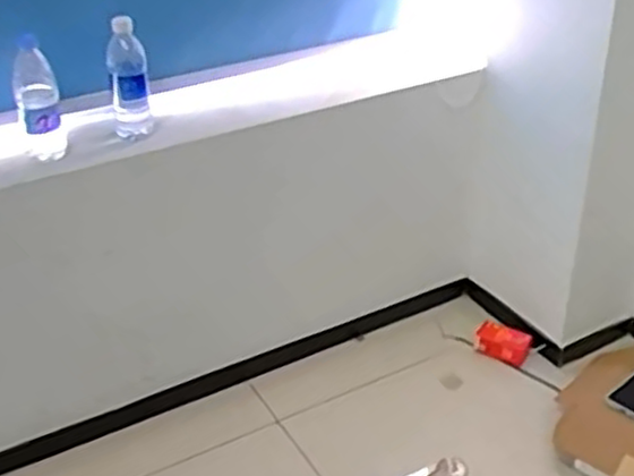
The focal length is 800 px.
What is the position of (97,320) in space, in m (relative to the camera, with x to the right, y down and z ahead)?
(-0.395, 0.148, 1.429)

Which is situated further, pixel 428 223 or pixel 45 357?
pixel 428 223

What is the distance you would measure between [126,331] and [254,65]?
0.550 m

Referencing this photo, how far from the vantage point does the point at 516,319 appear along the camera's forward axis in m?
1.737

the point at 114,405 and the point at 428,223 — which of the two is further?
the point at 428,223

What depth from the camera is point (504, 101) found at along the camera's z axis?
1.653 meters

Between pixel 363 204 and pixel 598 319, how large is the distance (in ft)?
1.732

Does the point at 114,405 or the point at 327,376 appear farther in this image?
the point at 327,376

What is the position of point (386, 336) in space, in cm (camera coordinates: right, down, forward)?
(15.1, 21.3, 174.4)

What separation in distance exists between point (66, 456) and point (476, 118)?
1.033 m

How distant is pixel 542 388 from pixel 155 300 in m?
0.767

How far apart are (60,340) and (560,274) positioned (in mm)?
1096

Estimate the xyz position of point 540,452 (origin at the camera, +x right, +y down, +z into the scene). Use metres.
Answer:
(0.402, 0.386, 1.452)

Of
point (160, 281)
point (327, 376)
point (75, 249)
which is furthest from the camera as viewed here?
point (327, 376)

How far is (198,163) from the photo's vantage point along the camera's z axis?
1398 mm

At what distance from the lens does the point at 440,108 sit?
1606 millimetres

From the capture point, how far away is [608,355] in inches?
63.94

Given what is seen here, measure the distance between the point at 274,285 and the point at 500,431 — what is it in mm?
520

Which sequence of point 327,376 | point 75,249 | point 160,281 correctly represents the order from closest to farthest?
1. point 75,249
2. point 160,281
3. point 327,376

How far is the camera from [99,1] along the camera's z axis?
1.164 metres

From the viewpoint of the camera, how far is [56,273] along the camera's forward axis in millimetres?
1332

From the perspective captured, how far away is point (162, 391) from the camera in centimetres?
153.3

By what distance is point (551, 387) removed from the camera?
1.586 metres
